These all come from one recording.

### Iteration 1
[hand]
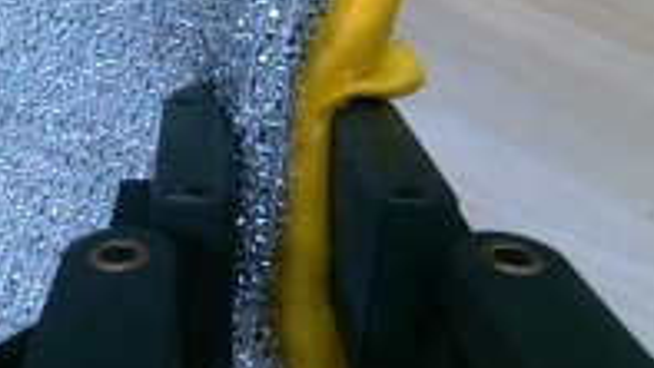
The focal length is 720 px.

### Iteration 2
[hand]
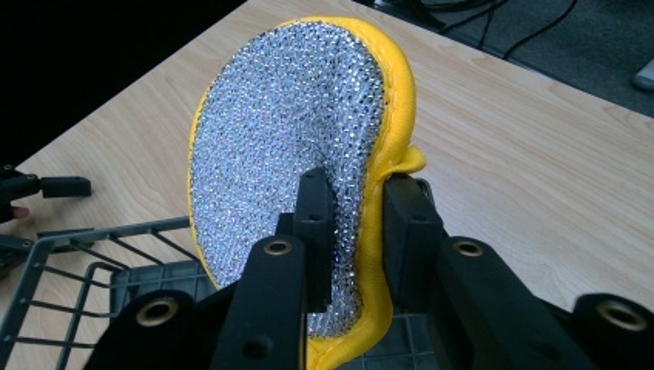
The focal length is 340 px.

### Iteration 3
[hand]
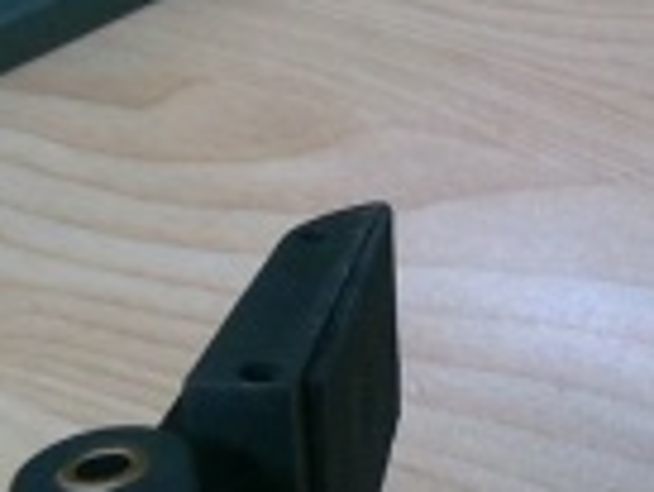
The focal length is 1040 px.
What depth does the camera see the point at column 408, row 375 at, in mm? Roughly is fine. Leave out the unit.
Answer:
193
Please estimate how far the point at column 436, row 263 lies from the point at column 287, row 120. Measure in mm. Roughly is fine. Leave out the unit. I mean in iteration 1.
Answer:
25
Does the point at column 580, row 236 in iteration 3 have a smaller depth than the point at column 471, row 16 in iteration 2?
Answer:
yep
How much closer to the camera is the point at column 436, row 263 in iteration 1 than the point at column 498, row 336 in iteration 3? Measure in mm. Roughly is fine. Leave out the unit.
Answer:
110
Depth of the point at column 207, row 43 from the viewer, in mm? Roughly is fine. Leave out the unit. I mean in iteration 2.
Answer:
445
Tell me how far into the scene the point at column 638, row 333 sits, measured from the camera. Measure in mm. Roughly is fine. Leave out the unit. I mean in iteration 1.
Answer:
237
